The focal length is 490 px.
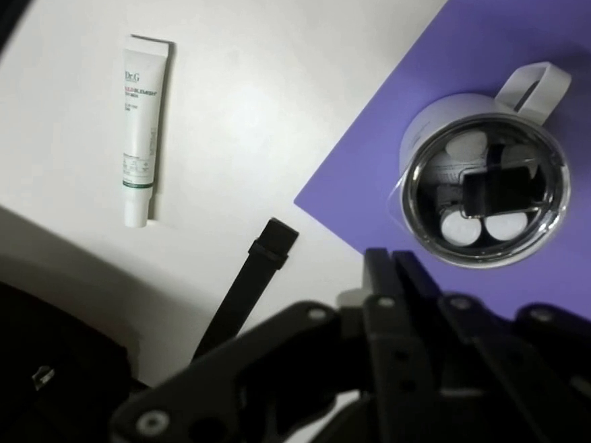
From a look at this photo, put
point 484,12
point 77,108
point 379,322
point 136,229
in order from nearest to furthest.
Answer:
point 379,322, point 484,12, point 77,108, point 136,229

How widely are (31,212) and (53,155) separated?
6.0 cm

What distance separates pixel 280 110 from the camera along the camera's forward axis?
1.186ft

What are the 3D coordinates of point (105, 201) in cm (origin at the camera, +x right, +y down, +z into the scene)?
(-15.9, -1.7, 41.6)

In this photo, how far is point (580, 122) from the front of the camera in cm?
32.8

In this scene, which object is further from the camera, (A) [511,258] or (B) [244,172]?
(B) [244,172]

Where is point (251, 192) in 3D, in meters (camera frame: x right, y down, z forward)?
(-0.035, -0.023, 0.389)

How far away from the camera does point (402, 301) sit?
129 millimetres

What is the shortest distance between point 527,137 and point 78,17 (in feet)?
1.041

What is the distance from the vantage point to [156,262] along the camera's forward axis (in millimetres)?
429

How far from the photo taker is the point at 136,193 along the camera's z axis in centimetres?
38.6

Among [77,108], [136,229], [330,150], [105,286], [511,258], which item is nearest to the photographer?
[511,258]

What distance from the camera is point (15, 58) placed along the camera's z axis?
38.5cm

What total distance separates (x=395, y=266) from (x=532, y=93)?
154 millimetres

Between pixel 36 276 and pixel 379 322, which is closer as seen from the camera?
pixel 379 322

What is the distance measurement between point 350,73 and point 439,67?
0.059 meters

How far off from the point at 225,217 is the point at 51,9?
19.7cm

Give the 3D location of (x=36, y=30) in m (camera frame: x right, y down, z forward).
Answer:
(-0.193, -0.143, 0.374)

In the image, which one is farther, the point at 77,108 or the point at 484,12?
the point at 77,108

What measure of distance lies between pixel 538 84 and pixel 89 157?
329mm

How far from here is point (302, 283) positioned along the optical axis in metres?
0.410

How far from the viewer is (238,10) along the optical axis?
34.2cm

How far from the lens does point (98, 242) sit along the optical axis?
0.432 m
